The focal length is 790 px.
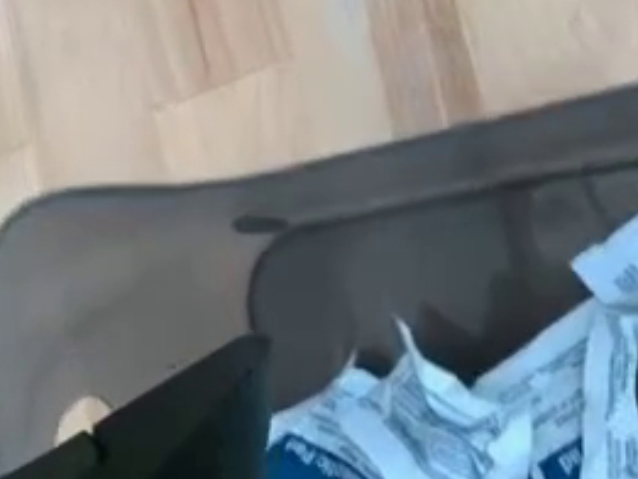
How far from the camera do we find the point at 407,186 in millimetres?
197

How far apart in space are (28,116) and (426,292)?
140 mm

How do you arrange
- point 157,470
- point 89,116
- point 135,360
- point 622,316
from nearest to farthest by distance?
1. point 157,470
2. point 622,316
3. point 135,360
4. point 89,116

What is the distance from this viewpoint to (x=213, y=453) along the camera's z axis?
8.1 centimetres

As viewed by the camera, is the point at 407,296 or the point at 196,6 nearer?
the point at 407,296

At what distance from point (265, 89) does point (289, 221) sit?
0.037m

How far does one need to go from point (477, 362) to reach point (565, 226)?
1.54 inches

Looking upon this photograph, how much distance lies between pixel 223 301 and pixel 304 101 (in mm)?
58

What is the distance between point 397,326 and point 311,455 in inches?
1.50

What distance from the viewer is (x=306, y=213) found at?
0.678ft

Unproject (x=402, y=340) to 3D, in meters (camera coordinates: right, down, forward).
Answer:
(0.021, 0.025, 0.199)

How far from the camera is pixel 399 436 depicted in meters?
0.175

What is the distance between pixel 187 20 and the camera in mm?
227

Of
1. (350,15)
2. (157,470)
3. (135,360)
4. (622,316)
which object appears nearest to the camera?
(157,470)

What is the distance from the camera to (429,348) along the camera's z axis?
0.643 ft

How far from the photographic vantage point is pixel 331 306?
0.682ft

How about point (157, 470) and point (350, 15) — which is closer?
point (157, 470)

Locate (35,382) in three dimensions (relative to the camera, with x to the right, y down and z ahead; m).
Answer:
(-0.055, 0.028, 0.160)

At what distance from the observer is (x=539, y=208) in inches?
7.24

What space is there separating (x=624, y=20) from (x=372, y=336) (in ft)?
0.318

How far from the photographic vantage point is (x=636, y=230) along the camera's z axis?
16.5 centimetres

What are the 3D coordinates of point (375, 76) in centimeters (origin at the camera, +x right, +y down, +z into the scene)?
(1.5, -4.2, 20.2)

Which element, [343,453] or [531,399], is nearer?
[531,399]
